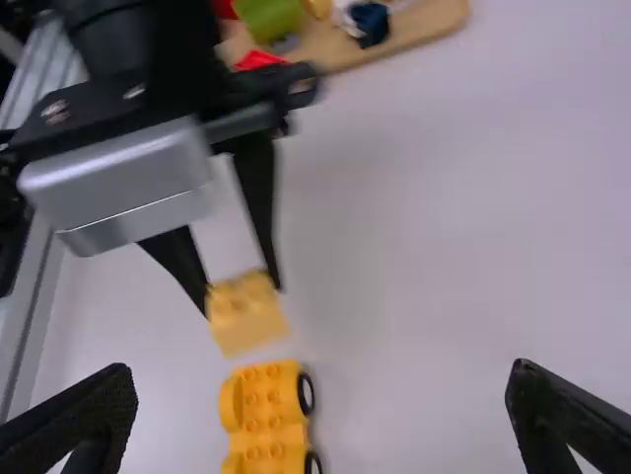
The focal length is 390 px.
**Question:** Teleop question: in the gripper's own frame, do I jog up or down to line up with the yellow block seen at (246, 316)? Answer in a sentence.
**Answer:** For pointing at the yellow block seen at (246, 316), the required vertical shift in the end effector's frame is down.

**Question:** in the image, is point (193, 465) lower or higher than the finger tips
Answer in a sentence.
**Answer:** In the image, point (193, 465) appears lower than the finger tips.

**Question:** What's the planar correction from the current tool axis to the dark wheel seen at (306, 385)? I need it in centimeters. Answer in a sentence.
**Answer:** Aligning the claw with the dark wheel seen at (306, 385) in the tool frame takes 1 centimeter left and 14 centimeters down.

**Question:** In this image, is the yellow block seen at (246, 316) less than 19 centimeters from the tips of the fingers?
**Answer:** Yes.

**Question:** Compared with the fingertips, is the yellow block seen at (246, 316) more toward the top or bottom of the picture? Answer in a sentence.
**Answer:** The yellow block seen at (246, 316) is closer to the top edge than the fingertips.

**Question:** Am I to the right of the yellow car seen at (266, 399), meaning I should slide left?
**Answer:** Yes.

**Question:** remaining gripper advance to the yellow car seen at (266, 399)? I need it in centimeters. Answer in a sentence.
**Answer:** In the gripper's forward direction, the gap from the tips to the yellow car seen at (266, 399) measures 11 centimeters.

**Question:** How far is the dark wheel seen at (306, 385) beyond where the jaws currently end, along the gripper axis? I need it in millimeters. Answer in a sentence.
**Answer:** Moving straight along its axis, the tool tip reaches the level of the dark wheel seen at (306, 385) after 132 millimeters.

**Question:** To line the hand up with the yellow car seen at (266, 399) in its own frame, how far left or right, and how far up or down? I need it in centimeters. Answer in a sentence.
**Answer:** The in-plane displacement from the gripper axis to the yellow car seen at (266, 399) amounts to 3 centimeters left and 13 centimeters down.

